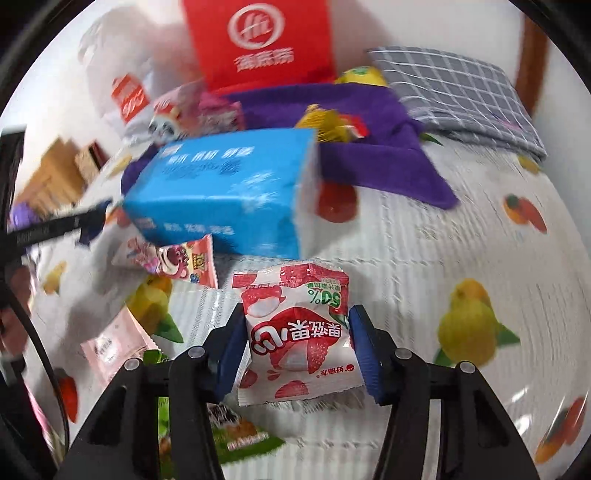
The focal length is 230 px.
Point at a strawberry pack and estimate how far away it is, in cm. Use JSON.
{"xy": [302, 354], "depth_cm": 9.6}
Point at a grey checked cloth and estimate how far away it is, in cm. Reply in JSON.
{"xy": [464, 99], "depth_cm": 24.1}
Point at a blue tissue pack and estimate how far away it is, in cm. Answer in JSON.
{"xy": [247, 189], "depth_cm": 12.4}
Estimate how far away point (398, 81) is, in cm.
24.4
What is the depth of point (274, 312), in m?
0.102
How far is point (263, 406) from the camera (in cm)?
10.7
